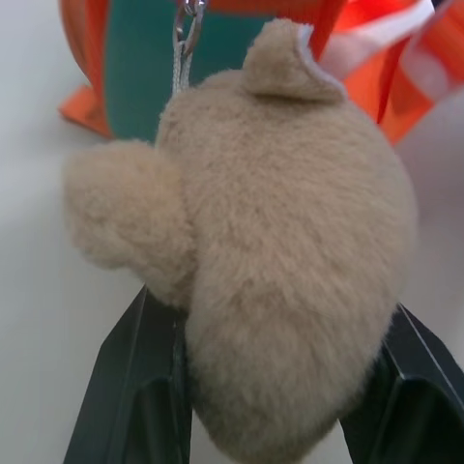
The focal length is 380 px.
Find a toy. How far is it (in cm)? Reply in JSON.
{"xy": [265, 217], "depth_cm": 6.2}
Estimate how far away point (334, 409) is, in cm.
6.0
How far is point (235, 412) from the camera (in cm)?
6.1
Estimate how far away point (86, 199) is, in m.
0.06
